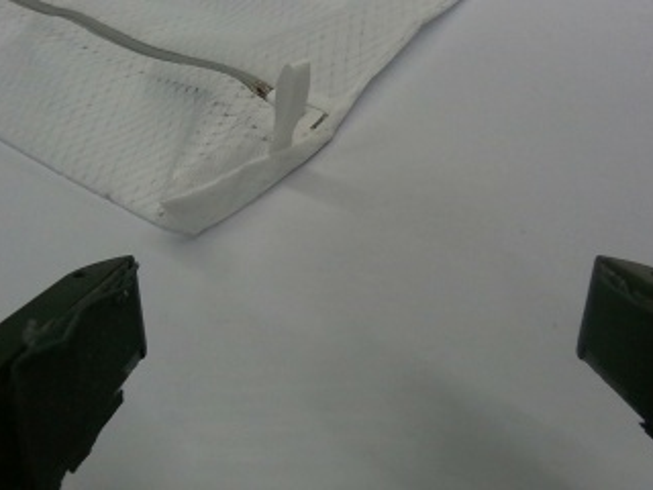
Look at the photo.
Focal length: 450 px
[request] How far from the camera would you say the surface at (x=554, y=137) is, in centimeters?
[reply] 18.5 centimeters
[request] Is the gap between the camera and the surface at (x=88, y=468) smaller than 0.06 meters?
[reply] no
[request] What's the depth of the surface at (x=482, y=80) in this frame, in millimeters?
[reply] 207 millimeters
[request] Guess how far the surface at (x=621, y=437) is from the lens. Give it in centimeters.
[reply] 12.2 centimeters
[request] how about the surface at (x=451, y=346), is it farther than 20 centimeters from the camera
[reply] no
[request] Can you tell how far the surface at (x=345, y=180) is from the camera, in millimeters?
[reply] 180 millimeters
